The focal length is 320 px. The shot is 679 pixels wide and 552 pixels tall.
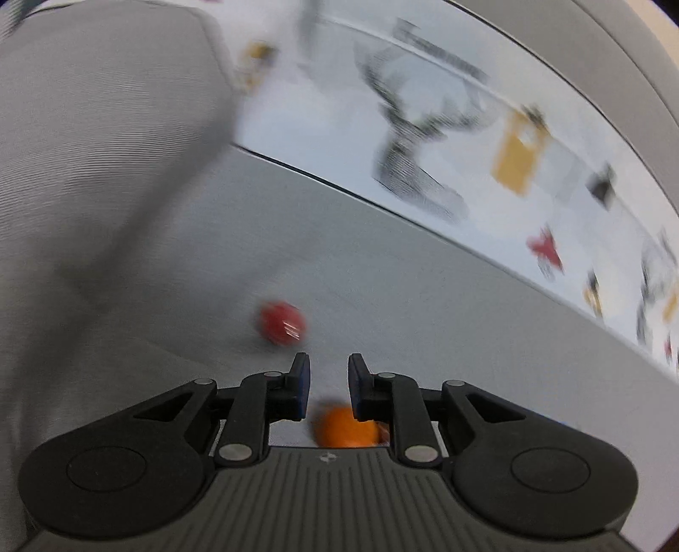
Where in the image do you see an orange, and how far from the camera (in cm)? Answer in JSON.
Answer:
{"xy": [346, 429], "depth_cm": 18.2}

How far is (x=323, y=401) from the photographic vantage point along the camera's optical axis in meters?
0.212

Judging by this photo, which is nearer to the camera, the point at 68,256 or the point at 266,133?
the point at 68,256

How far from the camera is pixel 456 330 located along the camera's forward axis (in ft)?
0.929

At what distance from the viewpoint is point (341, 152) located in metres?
0.339

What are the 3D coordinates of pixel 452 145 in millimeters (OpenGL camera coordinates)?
(145, 168, -366)

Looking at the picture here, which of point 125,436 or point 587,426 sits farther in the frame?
point 587,426

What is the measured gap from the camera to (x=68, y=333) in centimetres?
13.6

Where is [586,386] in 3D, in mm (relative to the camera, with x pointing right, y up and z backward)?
(330, -143, -307)

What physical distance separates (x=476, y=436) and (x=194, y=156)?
0.813 ft

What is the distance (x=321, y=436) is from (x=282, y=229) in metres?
0.170

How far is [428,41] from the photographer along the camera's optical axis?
0.304m

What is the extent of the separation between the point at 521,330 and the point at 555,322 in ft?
0.269

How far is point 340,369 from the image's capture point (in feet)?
0.749

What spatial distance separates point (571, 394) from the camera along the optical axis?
11.52 inches

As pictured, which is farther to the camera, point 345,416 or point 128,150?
point 345,416

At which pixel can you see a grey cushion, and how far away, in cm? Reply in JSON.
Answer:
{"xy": [106, 170], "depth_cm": 12.2}

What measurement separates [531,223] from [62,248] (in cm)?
49.6

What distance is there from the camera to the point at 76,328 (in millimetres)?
144

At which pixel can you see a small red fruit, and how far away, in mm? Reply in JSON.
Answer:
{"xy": [282, 323], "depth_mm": 206}
